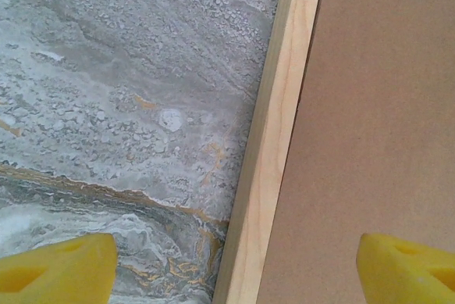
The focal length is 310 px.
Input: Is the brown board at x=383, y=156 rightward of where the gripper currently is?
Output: Yes
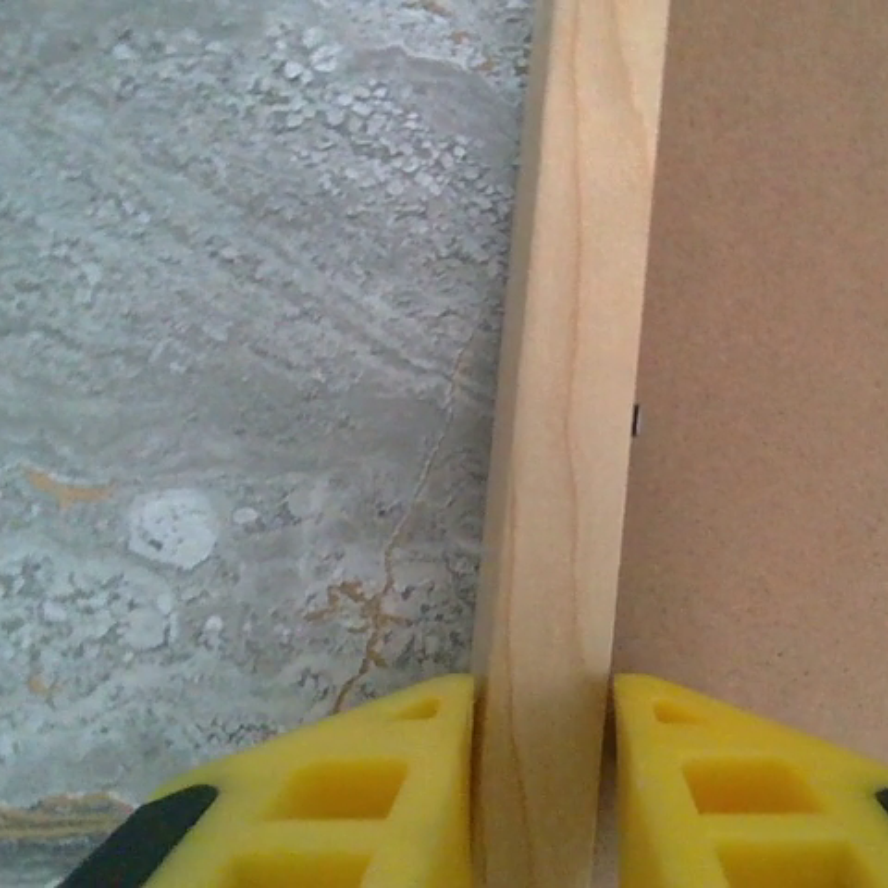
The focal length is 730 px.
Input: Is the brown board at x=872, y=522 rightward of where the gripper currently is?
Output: Yes
